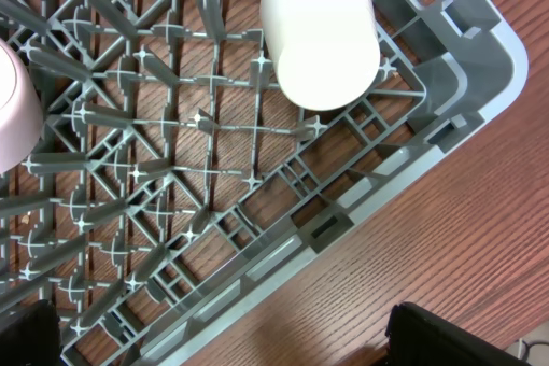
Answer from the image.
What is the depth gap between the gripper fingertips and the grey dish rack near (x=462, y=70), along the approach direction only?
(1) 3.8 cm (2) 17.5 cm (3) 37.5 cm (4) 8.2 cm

(2) 17.5 cm

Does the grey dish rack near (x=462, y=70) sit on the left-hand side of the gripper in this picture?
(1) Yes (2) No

(2) No

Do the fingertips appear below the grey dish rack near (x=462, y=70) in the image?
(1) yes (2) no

(1) yes

